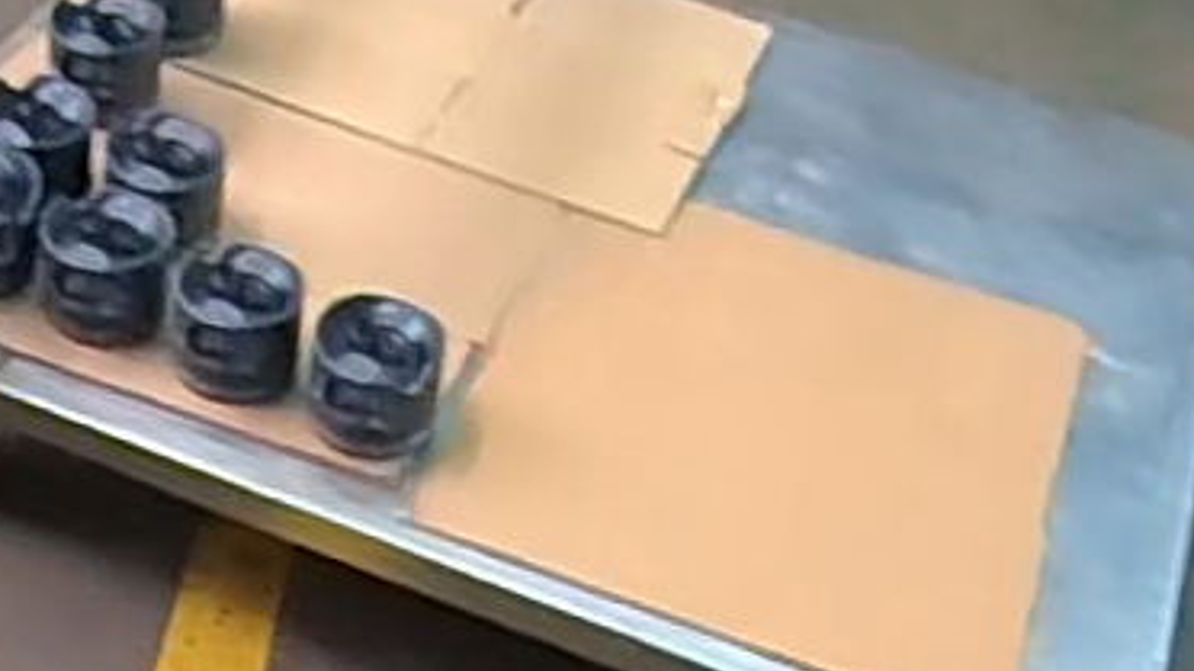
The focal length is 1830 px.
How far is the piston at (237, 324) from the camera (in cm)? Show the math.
Edges: (237, 241), (237, 405)
Real size ≈ 11.5 cm
Size in the image = 405 − 241 = 164 px
Distance from the camera = focal length × real size ÷ size in the image = 1830 × 11.5 ÷ 164 = 128.3 cm
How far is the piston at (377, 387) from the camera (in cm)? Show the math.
Edges: (377, 292), (377, 461)
Real size ≈ 11.6 cm
Size in the image = 461 − 292 = 169 px
Distance from the camera = focal length × real size ÷ size in the image = 1830 × 11.6 ÷ 169 = 125.6 cm
